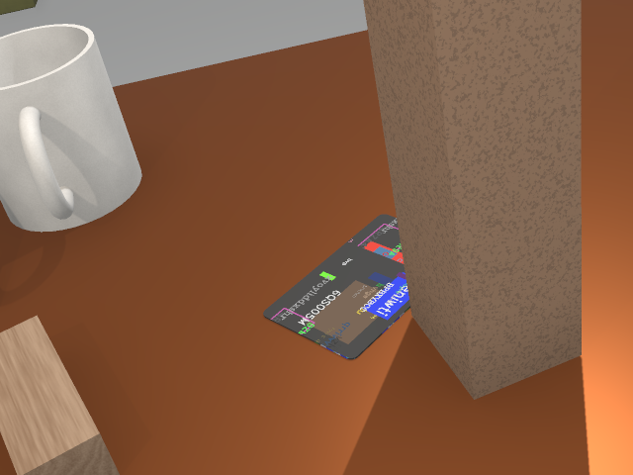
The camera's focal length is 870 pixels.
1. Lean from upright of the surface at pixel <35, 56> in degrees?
0 degrees
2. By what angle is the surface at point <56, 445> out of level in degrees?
0 degrees
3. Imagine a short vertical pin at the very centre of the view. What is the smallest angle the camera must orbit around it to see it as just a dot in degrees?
55 degrees
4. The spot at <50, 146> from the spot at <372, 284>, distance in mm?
182 mm
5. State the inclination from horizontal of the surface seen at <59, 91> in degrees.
90 degrees
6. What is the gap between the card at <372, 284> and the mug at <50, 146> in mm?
119 mm
